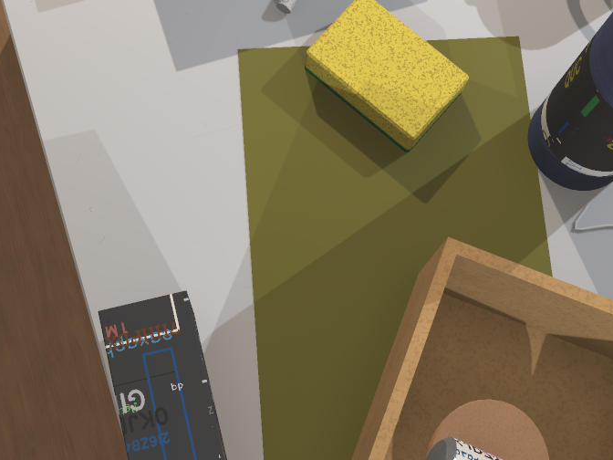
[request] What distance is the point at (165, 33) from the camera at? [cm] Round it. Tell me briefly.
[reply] I'd estimate 83 centimetres.
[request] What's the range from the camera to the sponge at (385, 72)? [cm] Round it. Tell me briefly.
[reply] Close to 80 centimetres.
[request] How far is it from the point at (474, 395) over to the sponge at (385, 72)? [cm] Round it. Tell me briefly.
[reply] I'd say 27 centimetres.
